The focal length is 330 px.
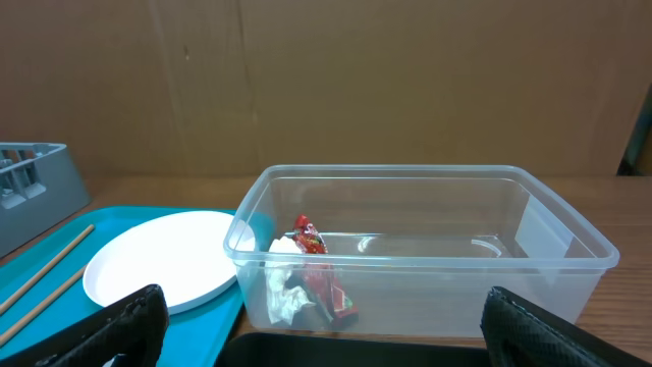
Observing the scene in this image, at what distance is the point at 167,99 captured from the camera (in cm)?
58.9

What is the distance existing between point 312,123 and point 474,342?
0.416 metres

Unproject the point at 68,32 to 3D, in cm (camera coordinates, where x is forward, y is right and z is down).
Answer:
(55.0, -42.7, -25.2)

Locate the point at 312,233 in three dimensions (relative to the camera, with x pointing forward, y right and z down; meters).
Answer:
(0.369, -0.012, 0.057)

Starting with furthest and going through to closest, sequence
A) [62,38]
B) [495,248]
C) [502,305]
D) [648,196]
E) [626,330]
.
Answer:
1. [62,38]
2. [648,196]
3. [495,248]
4. [626,330]
5. [502,305]

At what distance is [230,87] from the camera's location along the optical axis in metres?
0.571

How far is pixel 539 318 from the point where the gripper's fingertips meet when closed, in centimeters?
5.3

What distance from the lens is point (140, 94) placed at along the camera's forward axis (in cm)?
58.9

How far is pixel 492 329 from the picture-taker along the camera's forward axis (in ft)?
0.295

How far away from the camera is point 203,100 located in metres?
0.585

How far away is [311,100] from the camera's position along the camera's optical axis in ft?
1.872

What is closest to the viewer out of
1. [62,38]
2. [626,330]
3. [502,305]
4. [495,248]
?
[502,305]

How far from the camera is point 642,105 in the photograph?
53.3 centimetres

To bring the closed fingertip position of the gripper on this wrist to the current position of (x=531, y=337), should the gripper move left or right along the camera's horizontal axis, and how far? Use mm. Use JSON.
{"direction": "right", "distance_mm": 47}

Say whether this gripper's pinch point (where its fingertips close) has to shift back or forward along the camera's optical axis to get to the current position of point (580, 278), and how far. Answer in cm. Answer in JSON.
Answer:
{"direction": "forward", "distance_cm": 15.0}

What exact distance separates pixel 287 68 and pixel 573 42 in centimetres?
44.4

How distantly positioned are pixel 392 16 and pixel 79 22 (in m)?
0.511

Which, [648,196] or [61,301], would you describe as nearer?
[61,301]

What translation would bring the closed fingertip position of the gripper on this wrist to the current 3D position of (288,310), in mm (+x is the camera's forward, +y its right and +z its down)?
(200, -30, 79)

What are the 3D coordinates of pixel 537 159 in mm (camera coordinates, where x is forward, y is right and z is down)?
(586, 383, -41)

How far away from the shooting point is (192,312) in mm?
331

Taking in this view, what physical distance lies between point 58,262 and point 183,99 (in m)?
0.316

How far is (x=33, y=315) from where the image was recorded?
0.326 m

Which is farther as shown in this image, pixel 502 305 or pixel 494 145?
pixel 494 145

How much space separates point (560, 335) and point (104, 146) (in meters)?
0.754

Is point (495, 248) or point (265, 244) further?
point (495, 248)

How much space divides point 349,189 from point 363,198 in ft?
0.070
